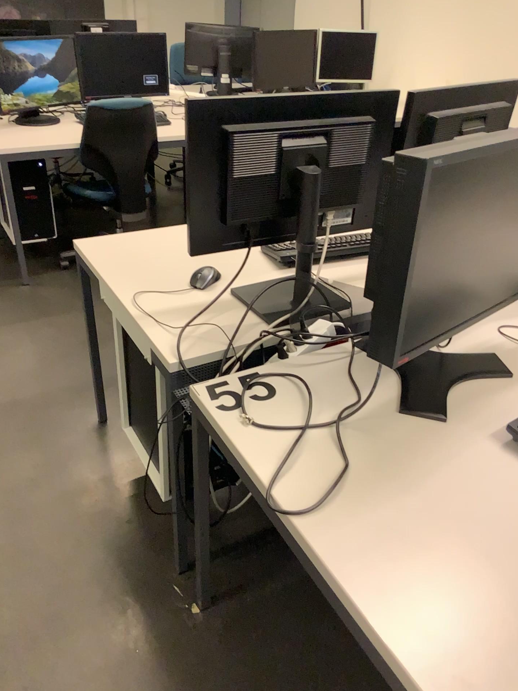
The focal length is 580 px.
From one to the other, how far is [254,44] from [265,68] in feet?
0.59

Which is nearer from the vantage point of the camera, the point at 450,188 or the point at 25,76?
the point at 450,188

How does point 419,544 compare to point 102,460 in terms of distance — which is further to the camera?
point 102,460

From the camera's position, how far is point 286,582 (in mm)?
1654

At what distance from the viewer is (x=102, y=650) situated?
1.47 meters

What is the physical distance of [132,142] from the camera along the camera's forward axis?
2971 mm

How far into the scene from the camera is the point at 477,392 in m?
1.23

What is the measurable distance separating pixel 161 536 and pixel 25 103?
2.65 metres

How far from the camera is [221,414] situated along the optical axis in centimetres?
114

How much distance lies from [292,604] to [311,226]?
102 centimetres

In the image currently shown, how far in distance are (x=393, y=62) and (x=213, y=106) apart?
12.2 ft

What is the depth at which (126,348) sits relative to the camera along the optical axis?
67.2 inches

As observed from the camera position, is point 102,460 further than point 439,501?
Yes

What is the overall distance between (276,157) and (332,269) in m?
0.48

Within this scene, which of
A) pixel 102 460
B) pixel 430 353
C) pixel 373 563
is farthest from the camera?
pixel 102 460

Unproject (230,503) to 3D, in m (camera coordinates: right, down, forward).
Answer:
(-0.08, 0.44, 1.61)

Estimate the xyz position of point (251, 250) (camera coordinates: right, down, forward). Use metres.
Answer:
(-0.02, -0.31, 1.86)

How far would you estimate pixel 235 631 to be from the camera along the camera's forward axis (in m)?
1.52

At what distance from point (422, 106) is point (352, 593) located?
1.21 meters

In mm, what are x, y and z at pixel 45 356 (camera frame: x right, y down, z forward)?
(-960, 50, 2590)

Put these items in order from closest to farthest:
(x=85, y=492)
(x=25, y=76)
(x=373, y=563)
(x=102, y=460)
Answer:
(x=373, y=563) → (x=85, y=492) → (x=102, y=460) → (x=25, y=76)

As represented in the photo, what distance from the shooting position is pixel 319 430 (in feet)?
3.64

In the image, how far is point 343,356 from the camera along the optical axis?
4.37 ft
